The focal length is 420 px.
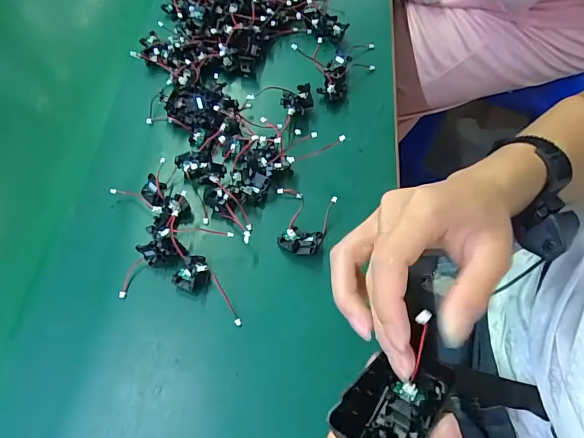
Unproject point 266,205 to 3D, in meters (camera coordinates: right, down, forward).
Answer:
(-0.023, -0.013, 0.390)

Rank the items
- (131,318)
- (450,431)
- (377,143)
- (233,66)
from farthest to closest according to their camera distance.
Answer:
1. (233,66)
2. (377,143)
3. (131,318)
4. (450,431)

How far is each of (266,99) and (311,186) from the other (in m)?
0.107

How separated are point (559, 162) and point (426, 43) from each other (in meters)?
0.382

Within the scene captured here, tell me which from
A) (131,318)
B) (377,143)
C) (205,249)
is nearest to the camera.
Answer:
(131,318)

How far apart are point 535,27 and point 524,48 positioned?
3.0 cm

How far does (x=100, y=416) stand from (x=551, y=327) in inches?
14.92

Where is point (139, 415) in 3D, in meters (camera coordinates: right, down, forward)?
(-0.109, 0.140, 0.305)

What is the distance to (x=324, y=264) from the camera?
0.365 m

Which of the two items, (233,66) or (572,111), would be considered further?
(233,66)

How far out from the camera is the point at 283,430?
0.302 m

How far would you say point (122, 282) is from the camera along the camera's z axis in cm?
35.5

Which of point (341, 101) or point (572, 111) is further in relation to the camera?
point (341, 101)

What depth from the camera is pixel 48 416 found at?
309mm

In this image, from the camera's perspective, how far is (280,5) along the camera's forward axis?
0.484 metres

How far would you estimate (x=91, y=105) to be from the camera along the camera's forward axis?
949mm

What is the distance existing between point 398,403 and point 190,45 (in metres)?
0.403

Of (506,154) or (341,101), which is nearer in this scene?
(506,154)

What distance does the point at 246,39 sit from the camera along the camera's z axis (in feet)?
1.541

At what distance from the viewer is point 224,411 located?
0.306m

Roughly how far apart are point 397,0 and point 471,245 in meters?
0.568

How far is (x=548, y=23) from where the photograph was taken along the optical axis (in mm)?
574

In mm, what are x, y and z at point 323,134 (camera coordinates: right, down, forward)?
(32, -85, 426)
